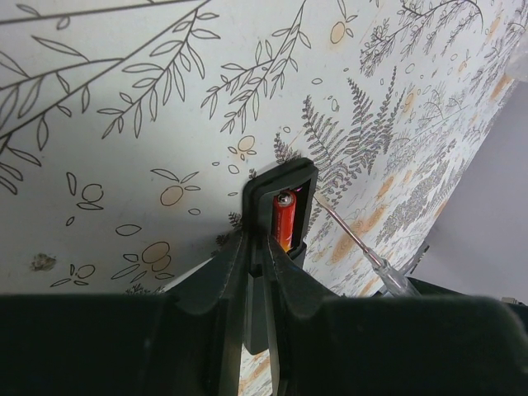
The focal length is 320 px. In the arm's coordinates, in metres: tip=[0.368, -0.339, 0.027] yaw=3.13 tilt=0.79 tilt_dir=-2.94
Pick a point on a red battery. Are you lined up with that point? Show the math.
Red battery: pixel (285, 201)
Where the gripper would land if it went straight down: (254, 239)
Offset right in the picture ≈ 0.015 m
Offset up in the picture ≈ 0.016 m
Picture right, in the arm's axes = (cos(yaw), sin(yaw)) = (cos(3.13), sin(3.13)) = (-1.000, 0.012)
Picture up, in the arm's axes = (-sin(yaw), cos(yaw)) = (-0.012, -1.000)
Move = offset right × picture right + offset up × picture up = 0.015 × (-1.000, 0.012) + 0.016 × (-0.012, -1.000) = (-0.015, -0.016) m
Target = tip + move = (0.368, -0.339) + (-0.015, -0.016) = (0.353, -0.355) m
Distance to move = √((-0.015)² + (-0.016)²) = 0.022 m
Lined up (within 0.02 m)? 0.022 ≥ 0.02, so no
